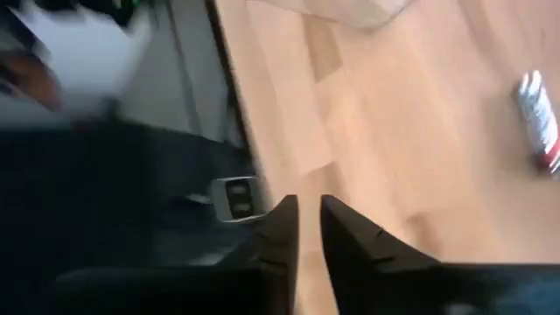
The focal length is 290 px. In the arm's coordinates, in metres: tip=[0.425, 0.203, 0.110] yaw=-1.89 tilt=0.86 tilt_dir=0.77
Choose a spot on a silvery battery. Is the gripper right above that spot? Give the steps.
Silvery battery: pixel (535, 104)
Spot straight below the gripper: (421, 185)
Offset right in the image ≈ 0.057 m
Offset up in the image ≈ 0.046 m
Image right, in the arm's axes = (cos(yaw), sin(yaw)) = (cos(-1.89), sin(-1.89)) = (-0.314, -0.949)
Image up, in the arm's axes = (-sin(yaw), cos(yaw)) = (0.949, -0.314)
Move = offset right * image right + offset up * image up = 0.057 * (-0.314, -0.949) + 0.046 * (0.949, -0.314) = (0.026, -0.069) m
New position = tip + move = (0.425, 0.203) + (0.026, -0.069) = (0.451, 0.134) m
Distance to move = sqrt(0.026^2 + (-0.069)^2) = 0.074 m
Lined up (within 0.02 m)? 0.074 >= 0.02, so no
